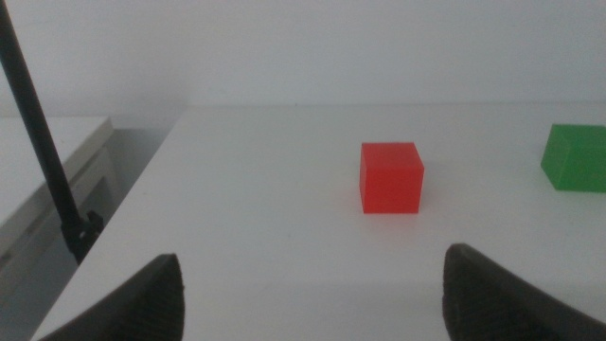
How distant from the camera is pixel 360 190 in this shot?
0.44 metres

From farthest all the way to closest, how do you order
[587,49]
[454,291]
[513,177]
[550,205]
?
1. [587,49]
2. [513,177]
3. [550,205]
4. [454,291]

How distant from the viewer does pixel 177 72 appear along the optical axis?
2.072 feet

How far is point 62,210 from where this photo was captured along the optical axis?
18.55 inches

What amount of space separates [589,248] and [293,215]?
252 millimetres

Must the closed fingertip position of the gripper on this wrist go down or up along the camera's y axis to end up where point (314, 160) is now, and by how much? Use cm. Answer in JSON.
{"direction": "up", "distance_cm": 4.3}

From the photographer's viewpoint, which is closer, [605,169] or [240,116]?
[605,169]

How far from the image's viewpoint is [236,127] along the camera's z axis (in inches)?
23.50

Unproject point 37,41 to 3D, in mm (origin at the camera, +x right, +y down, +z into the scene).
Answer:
(-379, -185, 615)

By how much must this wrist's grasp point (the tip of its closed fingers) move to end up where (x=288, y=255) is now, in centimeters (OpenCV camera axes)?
(-1.6, 4.1, 24.3)

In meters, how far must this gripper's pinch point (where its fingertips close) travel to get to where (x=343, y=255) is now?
0.25

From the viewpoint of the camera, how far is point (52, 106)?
66.3 cm

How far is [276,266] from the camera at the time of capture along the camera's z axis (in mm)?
352

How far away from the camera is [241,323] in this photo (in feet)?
0.99

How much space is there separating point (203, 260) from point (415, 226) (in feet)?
0.62

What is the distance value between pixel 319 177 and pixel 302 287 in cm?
16.3

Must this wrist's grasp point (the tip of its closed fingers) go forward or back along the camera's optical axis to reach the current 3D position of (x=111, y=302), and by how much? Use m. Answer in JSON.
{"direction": "back", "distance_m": 0.029}

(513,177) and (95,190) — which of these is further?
(95,190)

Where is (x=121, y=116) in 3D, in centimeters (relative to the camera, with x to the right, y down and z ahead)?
(-28.0, -8.5, 66.7)

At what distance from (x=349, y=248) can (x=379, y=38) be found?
349 mm

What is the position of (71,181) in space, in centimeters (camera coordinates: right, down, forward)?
(-28.8, 1.3, 53.7)

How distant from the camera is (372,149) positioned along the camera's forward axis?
41.1 centimetres

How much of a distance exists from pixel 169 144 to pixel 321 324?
1.143ft

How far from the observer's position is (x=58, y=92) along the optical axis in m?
0.65

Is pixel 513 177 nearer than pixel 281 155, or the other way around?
pixel 513 177

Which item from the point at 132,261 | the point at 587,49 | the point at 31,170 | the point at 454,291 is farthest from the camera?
the point at 587,49

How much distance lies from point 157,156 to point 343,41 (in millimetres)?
297
